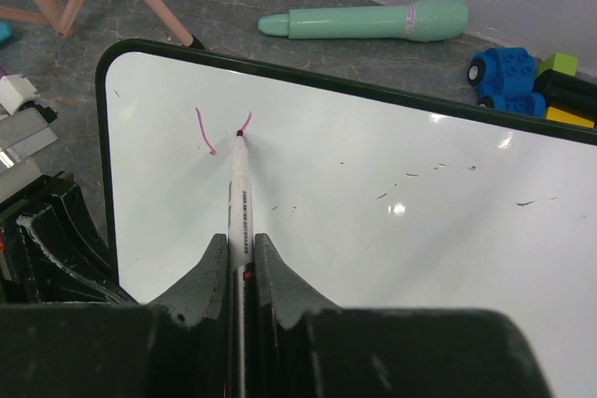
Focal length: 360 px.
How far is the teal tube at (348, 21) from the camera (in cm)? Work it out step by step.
Real size ≈ 23.8 cm
Endpoints: (259, 21), (468, 21)
Size in pixels = 468 − 259 = 209 px
Depth = focal length × real size / size in pixels = 360 × 23.8 / 209 = 41.0 cm
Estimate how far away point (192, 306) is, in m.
0.08
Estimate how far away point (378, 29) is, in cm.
41.6
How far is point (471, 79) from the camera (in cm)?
41.8
